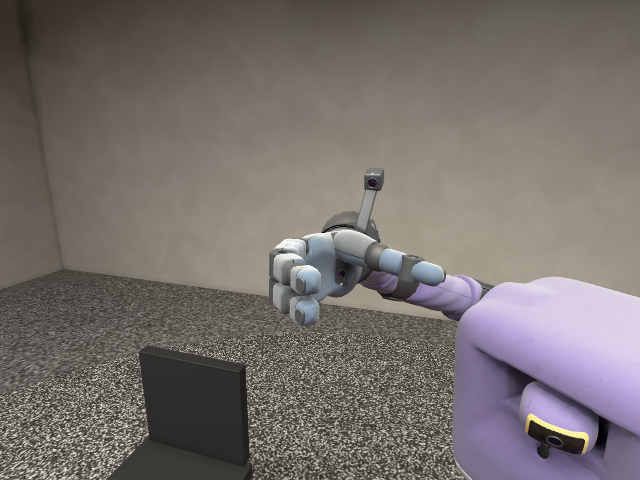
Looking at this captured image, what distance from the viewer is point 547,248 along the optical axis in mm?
3024

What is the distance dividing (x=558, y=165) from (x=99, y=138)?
4.592 meters

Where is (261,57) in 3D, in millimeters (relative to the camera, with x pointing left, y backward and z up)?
(543, -3340, 1693)

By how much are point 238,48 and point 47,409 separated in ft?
10.501

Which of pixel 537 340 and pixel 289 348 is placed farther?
pixel 289 348

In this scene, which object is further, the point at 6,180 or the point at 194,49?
the point at 6,180

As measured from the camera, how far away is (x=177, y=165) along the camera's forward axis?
12.689 ft

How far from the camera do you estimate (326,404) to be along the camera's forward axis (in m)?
2.271

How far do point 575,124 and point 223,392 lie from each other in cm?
310.2

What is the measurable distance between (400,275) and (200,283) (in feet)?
13.639

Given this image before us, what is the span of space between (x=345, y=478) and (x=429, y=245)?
2.092 metres

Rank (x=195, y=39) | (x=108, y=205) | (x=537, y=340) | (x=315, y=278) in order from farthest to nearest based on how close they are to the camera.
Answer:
1. (x=108, y=205)
2. (x=195, y=39)
3. (x=537, y=340)
4. (x=315, y=278)

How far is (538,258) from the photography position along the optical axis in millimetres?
3061

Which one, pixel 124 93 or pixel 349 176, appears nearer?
pixel 349 176

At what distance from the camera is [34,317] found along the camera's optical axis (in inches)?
133.13

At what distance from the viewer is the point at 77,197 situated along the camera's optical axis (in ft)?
14.354

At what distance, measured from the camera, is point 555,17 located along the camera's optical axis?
2651 mm

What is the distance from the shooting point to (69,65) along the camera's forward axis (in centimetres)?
396.7

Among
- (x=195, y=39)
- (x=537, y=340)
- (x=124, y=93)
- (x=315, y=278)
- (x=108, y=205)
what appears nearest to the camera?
(x=315, y=278)

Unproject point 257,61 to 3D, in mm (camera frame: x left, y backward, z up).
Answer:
(583, -3359, 1665)

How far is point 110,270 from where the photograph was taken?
449.7 cm

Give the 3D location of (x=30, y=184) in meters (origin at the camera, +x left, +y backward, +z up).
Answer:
(3.410, -4.241, 0.654)

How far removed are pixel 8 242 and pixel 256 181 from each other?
9.745ft
